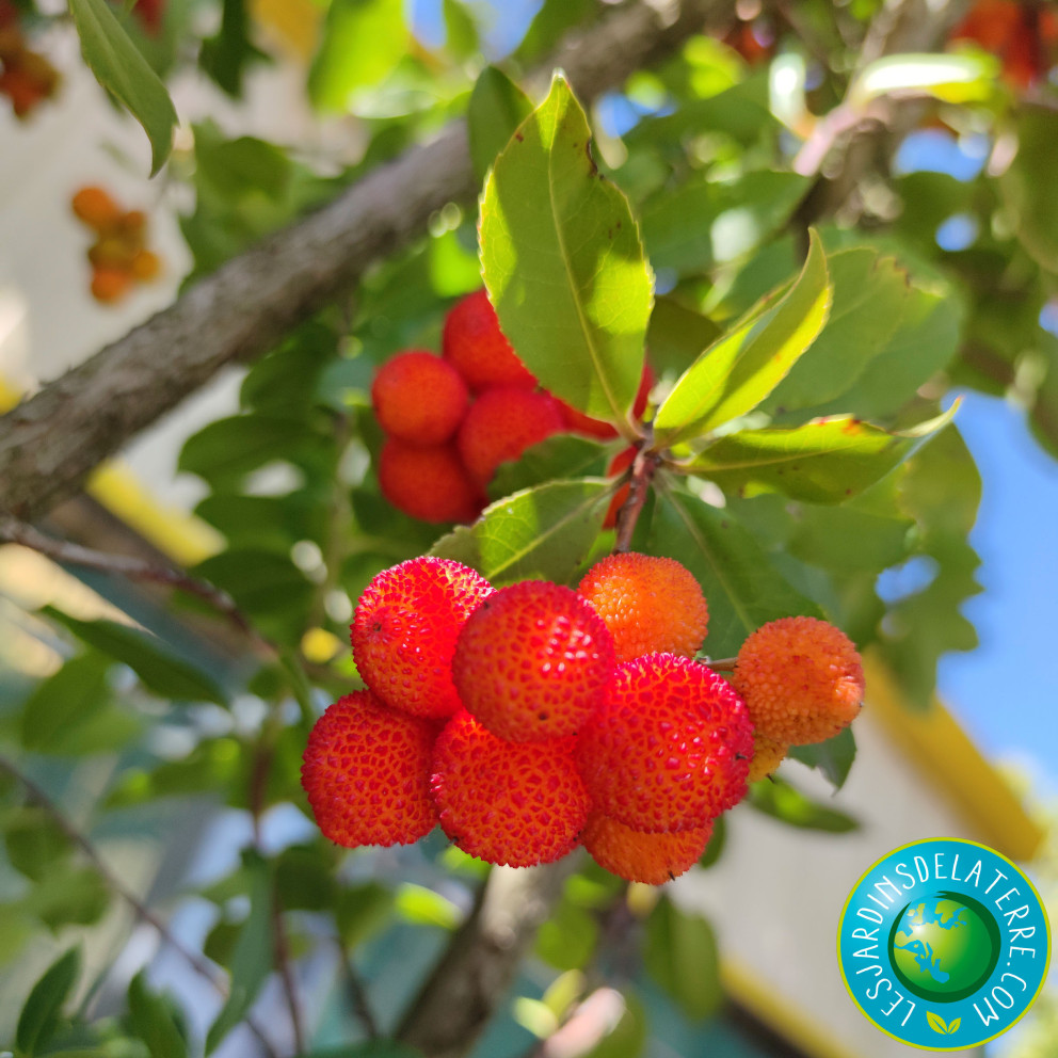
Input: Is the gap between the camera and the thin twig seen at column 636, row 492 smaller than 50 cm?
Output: yes
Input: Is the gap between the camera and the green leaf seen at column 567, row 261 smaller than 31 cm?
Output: yes
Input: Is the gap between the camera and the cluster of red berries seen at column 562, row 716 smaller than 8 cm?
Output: no
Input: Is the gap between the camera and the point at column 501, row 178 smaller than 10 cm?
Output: no
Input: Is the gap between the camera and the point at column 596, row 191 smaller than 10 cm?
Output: no
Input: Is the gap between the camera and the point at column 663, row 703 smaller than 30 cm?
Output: yes
